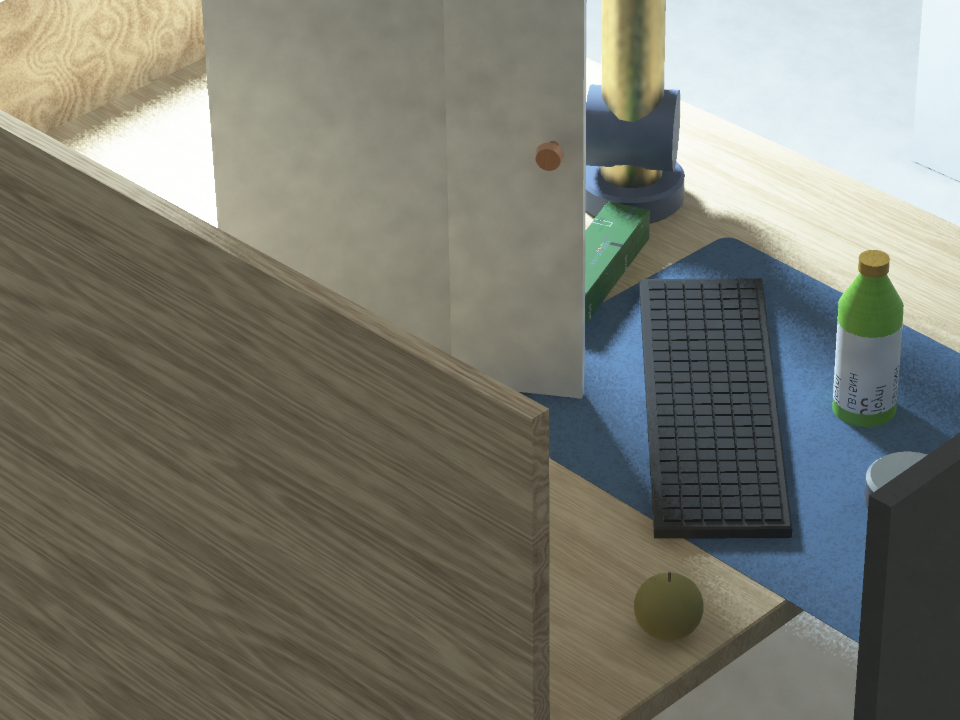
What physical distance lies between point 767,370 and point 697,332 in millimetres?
94

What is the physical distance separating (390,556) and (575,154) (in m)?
0.506

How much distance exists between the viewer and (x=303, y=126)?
3028 millimetres

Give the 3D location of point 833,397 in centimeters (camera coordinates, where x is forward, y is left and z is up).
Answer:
(313.8, -35.2, -3.7)

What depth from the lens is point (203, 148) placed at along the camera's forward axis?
359.1cm

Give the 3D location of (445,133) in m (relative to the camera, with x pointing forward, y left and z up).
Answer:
(3.033, 0.033, 0.218)

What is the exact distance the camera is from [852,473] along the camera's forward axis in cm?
305.9

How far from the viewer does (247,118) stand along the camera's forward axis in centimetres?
302.3

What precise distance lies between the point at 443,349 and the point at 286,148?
278mm

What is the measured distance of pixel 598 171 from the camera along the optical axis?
11.380ft

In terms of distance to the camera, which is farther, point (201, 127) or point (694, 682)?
point (201, 127)

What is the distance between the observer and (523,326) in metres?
3.130

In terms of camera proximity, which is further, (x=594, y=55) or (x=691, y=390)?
(x=594, y=55)

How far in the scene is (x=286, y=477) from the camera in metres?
2.764

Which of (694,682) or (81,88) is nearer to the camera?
(694,682)

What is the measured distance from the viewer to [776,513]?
2.979 metres

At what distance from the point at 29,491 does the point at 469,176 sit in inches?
21.12
